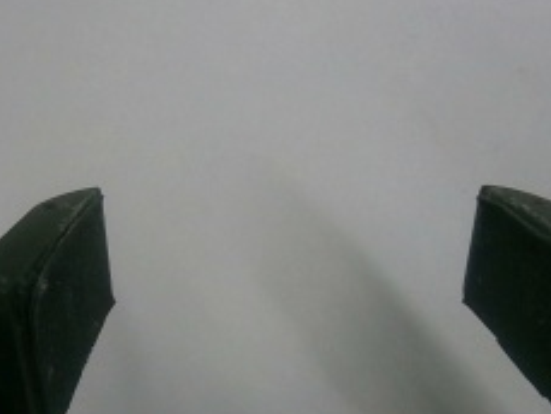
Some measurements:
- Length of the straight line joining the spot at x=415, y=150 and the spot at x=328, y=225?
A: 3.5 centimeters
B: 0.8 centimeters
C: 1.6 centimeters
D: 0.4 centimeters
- A
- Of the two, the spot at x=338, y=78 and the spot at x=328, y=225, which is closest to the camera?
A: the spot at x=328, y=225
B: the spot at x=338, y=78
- A
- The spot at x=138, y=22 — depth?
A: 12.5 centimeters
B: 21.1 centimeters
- B
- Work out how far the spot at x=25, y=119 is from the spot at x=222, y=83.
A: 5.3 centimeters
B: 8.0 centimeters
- B
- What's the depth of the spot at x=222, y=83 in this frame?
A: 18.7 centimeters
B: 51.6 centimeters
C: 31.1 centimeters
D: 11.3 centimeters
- A
